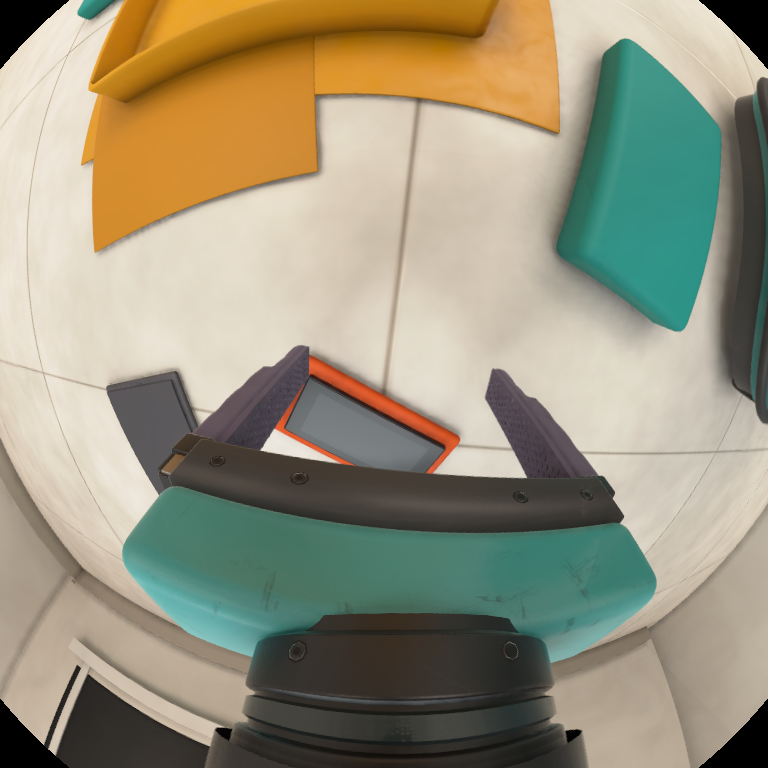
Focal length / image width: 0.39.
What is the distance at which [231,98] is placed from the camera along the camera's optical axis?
0.148m

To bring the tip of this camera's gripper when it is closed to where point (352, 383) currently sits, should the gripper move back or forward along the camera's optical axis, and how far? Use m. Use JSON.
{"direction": "forward", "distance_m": 0.040}

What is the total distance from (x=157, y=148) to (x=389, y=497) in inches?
13.59

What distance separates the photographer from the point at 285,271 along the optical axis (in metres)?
0.221

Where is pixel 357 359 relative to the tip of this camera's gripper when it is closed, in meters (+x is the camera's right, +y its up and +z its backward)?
(-0.033, 0.012, -0.041)

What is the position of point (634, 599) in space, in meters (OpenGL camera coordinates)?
(0.057, -0.049, -0.038)

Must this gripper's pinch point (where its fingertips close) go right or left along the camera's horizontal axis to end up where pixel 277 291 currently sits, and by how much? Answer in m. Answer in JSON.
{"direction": "left", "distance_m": 0.099}

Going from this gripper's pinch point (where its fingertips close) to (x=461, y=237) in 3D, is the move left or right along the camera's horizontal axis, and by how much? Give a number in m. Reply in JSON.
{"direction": "right", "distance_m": 0.048}

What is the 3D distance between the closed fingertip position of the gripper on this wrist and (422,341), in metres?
0.046

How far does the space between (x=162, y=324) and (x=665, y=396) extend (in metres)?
0.569

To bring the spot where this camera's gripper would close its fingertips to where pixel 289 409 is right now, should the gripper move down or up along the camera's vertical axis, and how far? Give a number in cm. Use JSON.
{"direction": "down", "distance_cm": 3.1}

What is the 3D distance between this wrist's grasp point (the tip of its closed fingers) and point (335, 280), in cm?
8.9

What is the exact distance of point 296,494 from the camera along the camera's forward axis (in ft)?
0.215

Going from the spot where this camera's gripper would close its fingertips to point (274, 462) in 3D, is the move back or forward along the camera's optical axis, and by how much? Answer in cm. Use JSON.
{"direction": "back", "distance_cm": 13.3}

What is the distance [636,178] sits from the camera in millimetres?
125

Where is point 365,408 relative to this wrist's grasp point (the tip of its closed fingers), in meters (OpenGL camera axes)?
(-0.027, -0.029, -0.041)

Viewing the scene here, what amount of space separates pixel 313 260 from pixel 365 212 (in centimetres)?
5.5

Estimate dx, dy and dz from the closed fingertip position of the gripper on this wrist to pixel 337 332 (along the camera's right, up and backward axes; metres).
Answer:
(-0.049, 0.034, -0.032)

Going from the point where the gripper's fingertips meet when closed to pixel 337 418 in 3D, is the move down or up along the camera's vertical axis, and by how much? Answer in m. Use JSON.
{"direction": "down", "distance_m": 0.038}

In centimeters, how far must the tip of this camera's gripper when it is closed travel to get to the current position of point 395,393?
5.5
